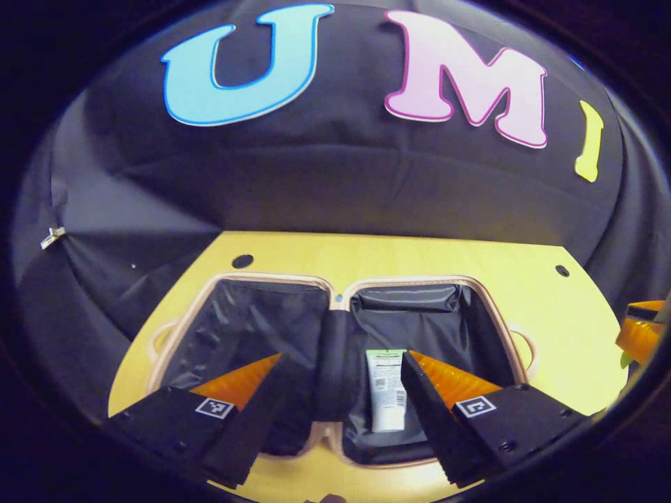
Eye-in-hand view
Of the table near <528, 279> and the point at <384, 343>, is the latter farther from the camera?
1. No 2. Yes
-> 1.
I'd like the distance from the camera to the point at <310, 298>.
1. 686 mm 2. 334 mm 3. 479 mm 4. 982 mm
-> 2.
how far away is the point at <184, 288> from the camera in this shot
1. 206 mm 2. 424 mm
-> 2.
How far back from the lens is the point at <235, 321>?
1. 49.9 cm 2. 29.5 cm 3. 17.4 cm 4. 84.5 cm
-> 2.
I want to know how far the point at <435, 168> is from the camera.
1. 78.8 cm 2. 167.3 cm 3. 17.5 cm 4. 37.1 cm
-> 4.
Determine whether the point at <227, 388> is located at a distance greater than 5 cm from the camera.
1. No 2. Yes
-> 2.
